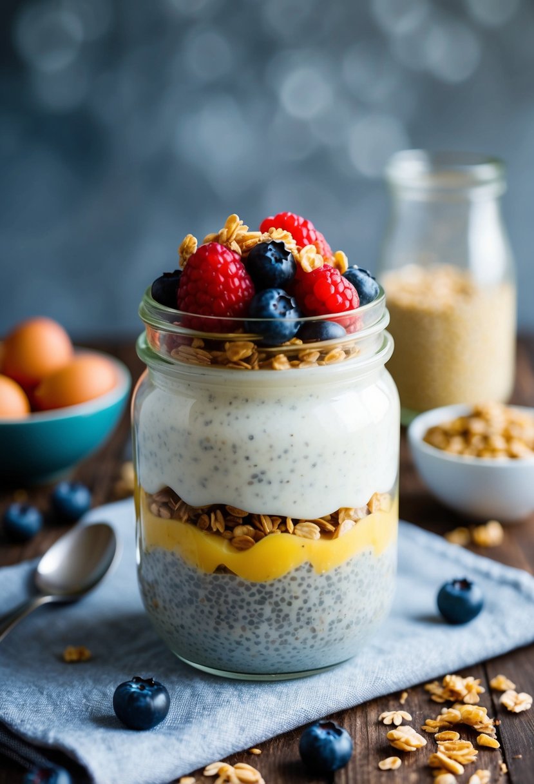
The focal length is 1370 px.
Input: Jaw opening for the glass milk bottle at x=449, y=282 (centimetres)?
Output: 6.1
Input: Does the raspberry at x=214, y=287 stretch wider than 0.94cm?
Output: Yes.
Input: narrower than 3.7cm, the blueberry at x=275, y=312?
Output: Yes.
